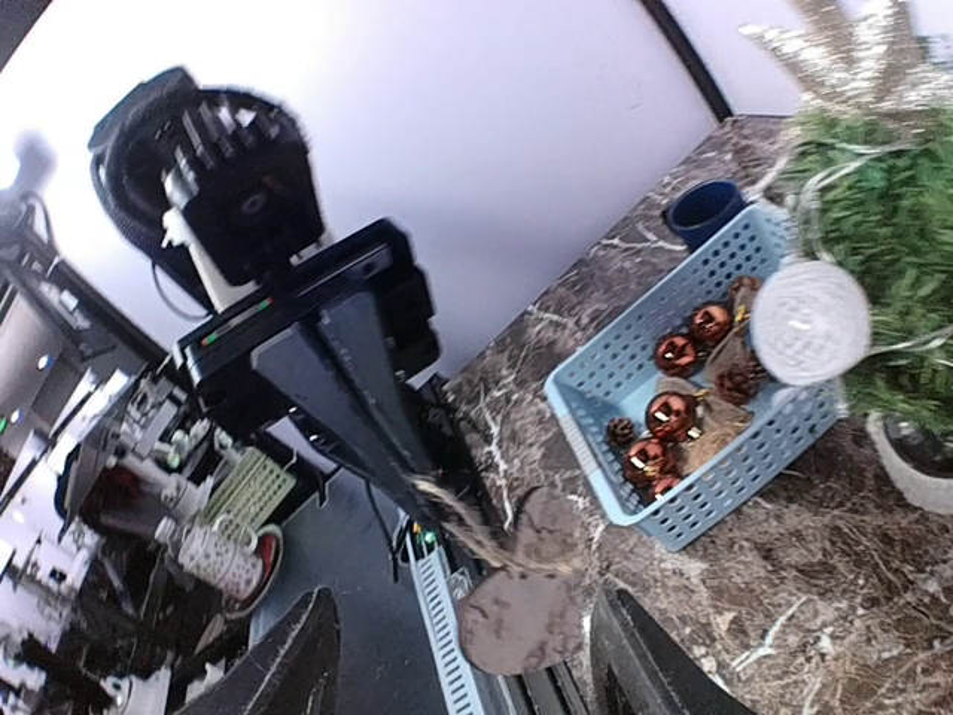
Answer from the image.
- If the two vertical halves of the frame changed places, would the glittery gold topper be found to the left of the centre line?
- Yes.
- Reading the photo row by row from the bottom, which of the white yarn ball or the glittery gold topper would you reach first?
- The white yarn ball.
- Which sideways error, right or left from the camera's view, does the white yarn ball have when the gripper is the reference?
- Right.
